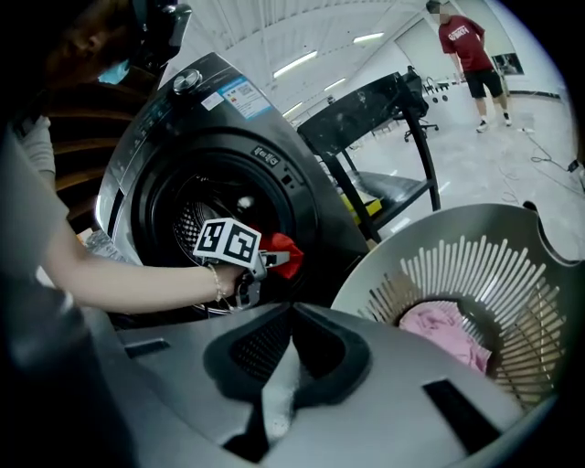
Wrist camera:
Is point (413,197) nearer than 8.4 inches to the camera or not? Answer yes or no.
no
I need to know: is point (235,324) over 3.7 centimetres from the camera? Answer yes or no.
yes
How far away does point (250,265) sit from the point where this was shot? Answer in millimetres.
roughly 215 millimetres
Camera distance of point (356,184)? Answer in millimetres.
roughly 978 millimetres
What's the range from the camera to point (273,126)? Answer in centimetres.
roughly 23.6 centimetres
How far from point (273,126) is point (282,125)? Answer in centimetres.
roughly 2.0 centimetres
